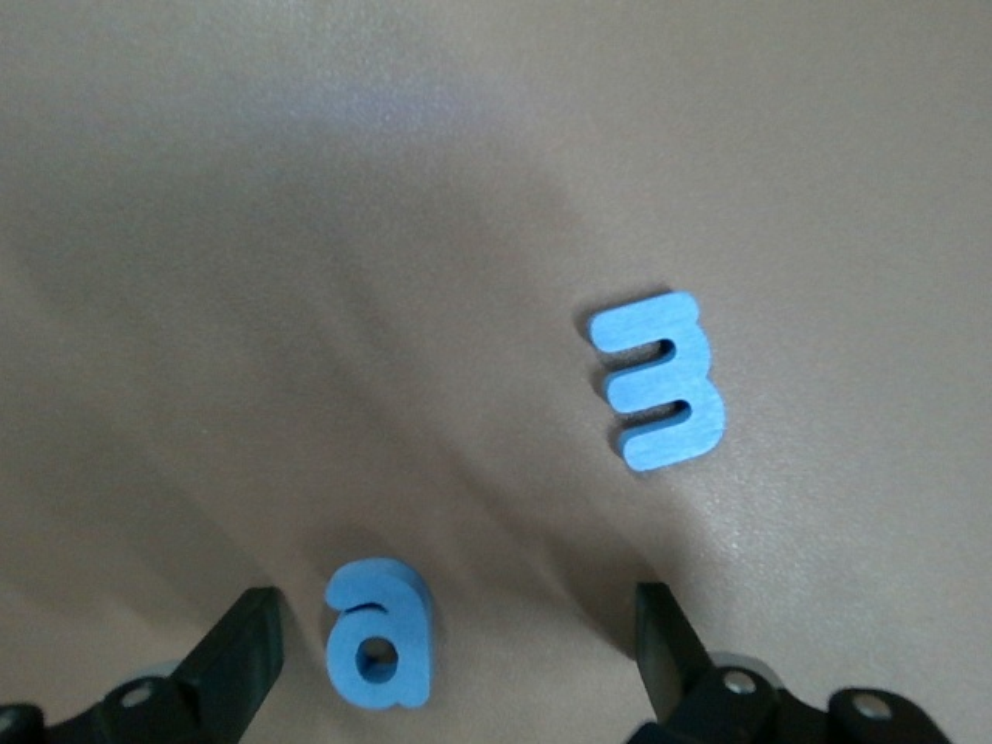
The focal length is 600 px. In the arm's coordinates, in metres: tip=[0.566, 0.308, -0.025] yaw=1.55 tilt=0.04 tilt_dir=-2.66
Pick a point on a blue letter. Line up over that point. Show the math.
Blue letter: at (380, 595)
Going straight down, the gripper lands at: (459, 592)
Error right in the image: about -0.016 m
Error up in the image: about 0.013 m
Image right, in the arm's axes = (cos(yaw), sin(yaw)) = (cos(1.55), sin(1.55)) = (0.021, 1.000)
Image up, in the arm's axes = (-sin(yaw), cos(yaw)) = (-1.000, 0.021)
Move = error right * image right + error up * image up = -0.016 * (0.021, 1.000) + 0.013 * (-1.000, 0.021) = (-0.013, -0.016) m
New position = tip + move = (0.566, 0.308) + (-0.013, -0.016) = (0.553, 0.292) m
Length of the move = sqrt((-0.013)^2 + (-0.016)^2) = 0.021 m
Lined up before moving (within 0.02 m)? 0.021 >= 0.02, so no
